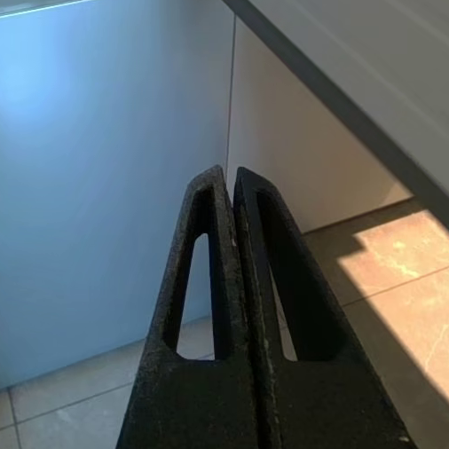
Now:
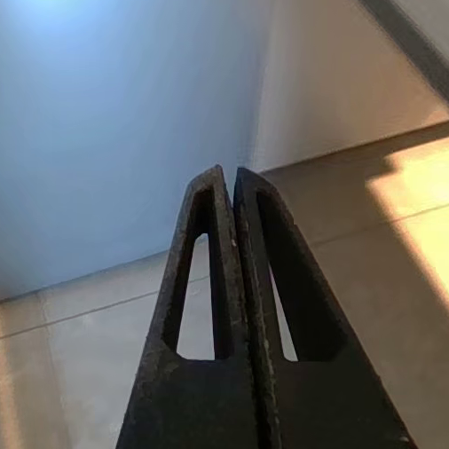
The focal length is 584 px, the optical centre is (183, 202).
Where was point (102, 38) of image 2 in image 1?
[70, 129]
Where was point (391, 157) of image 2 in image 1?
[355, 237]
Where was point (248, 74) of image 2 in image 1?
[210, 159]
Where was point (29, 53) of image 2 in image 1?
[0, 145]
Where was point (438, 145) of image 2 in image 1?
[398, 223]
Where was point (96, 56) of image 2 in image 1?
[64, 145]
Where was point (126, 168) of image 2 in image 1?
[96, 254]
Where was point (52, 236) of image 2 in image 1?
[24, 327]
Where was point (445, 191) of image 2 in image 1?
[409, 266]
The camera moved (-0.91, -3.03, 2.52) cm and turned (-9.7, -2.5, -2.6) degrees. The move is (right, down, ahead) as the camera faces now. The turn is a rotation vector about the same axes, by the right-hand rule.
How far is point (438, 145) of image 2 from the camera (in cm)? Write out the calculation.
In image 1: (398, 223)
Lens distortion: small
Corrected for the turn = (398, 223) rotated by (9.7, 2.5, 2.6) degrees = (430, 134)
Disparity in y = 134 - 145 = -11 px
Pixels from centre = 134 - 202 = -68 px
Depth = (focal length · move down - pixels from centre · move ahead) / disparity = (584 · (-3.03) - (-68) · 2.52) / (-11) = (-1769.52 - (-171.36)) / (-11) = -1598.16 / (-11) = 145.3 cm
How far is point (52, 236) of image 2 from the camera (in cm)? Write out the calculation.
In image 1: (24, 327)
Lens distortion: small
Corrected for the turn = (24, 327) rotated by (9.7, 2.5, 2.6) degrees = (51, 219)
Disparity in y = 219 - 236 = -17 px
Pixels from centre = 219 - 202 = 17 px
Depth = (focal length · move down - pixels from centre · move ahead) / disparity = (584 · (-3.03) - 17 · 2.52) / (-17) = (-1769.52 - 42.84) / (-17) = -1812.36 / (-17) = 106.6 cm
